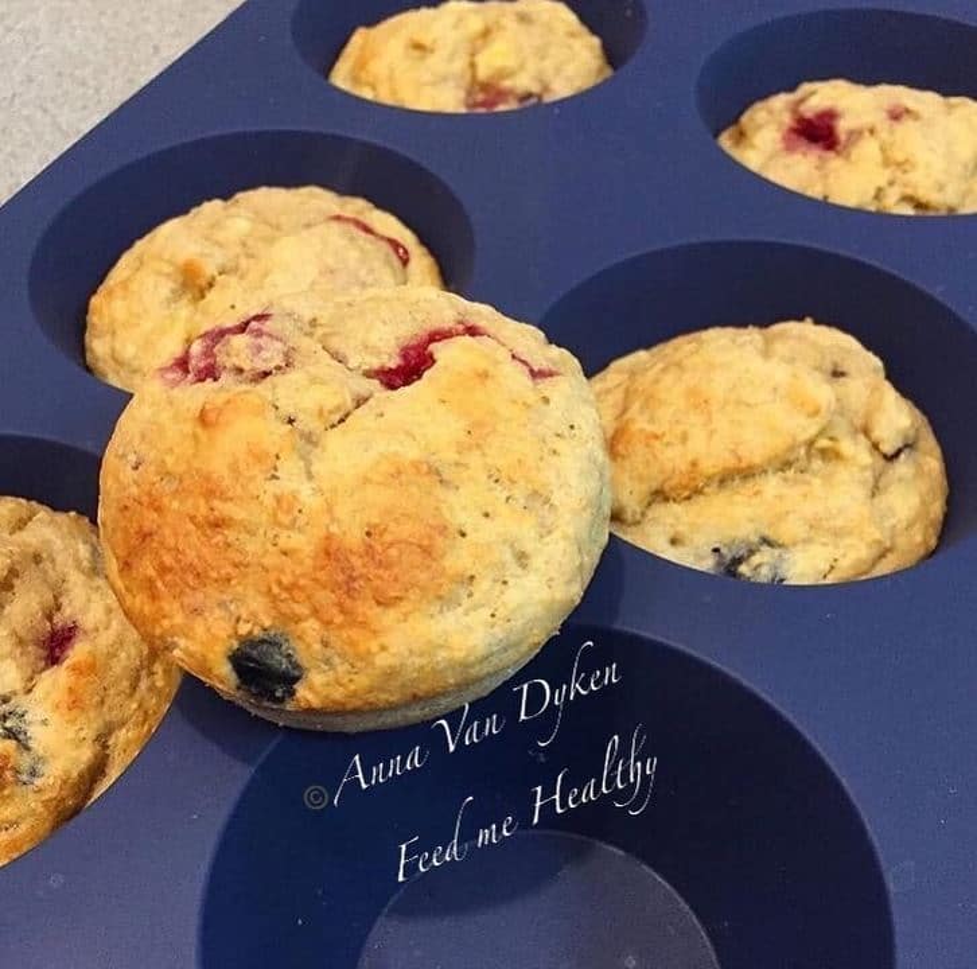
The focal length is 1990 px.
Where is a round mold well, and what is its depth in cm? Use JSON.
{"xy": [226, 175], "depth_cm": 32.2}
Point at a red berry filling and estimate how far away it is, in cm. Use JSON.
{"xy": [425, 358], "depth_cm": 23.7}
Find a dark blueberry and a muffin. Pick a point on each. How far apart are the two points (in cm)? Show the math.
Dark blueberry: pixel (746, 563), depth ≈ 26.9 cm
Muffin: pixel (358, 506), depth ≈ 22.4 cm
Difference in the image plane ≈ 5.0 cm
Depth difference = 26.9 − 22.4 = 4.5 cm
Distance = √(difference in the image plane² + depth difference²) = √(5.0² + 4.5²) = 6.7 cm
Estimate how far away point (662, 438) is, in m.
0.28
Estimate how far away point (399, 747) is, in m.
0.26
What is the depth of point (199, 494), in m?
0.23
